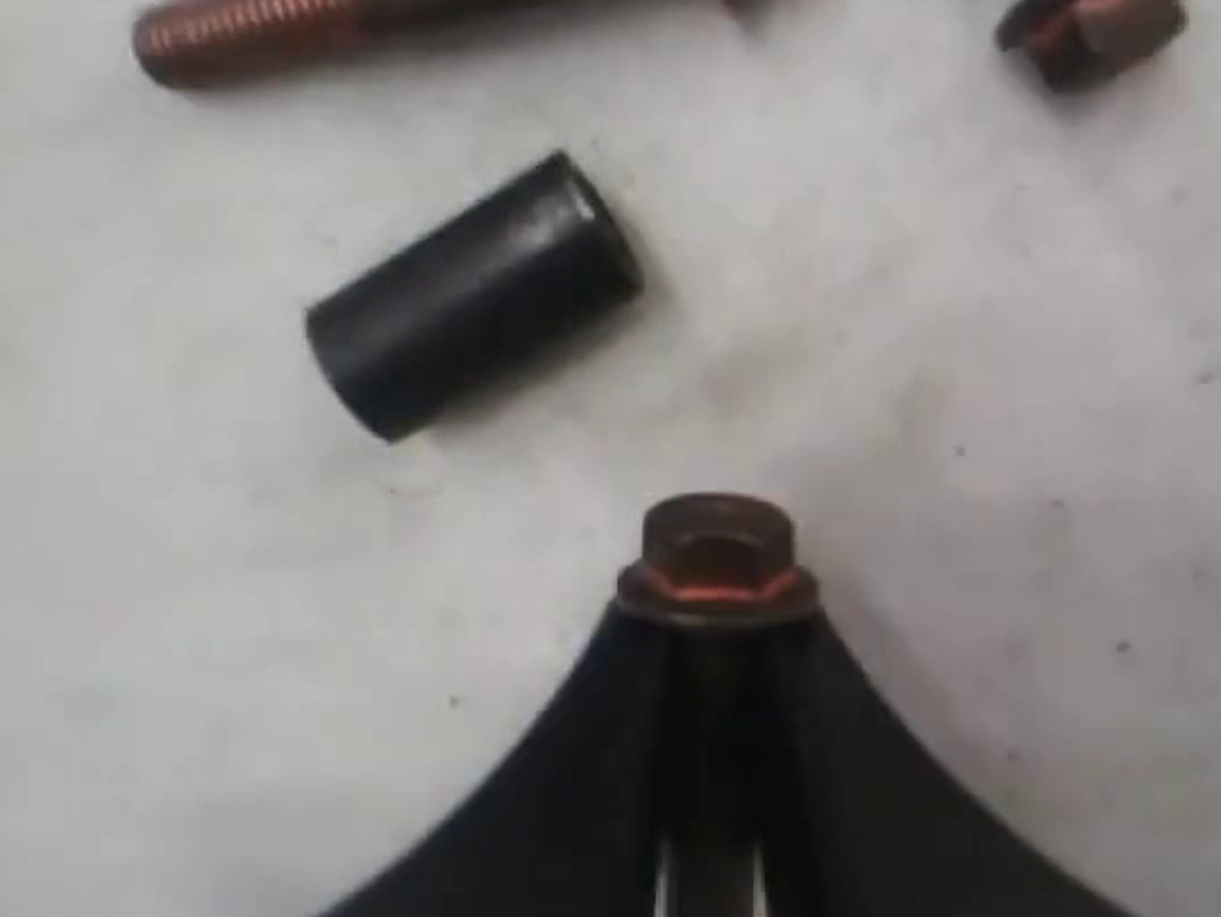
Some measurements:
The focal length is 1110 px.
Prompt: Someone behind the camera has a finger on the bolt at pixel x=720, y=552. Should I tell them to slide it left or right to reach the spare sleeve at pixel x=473, y=296?
a: right
b: left
Response: b

Prompt: As the camera sees it, on which side, right or left, is the spare sleeve at pixel x=473, y=296 free to be touched without a sideways swipe also catching the bolt at pixel x=720, y=552?
a: right
b: left
Response: b

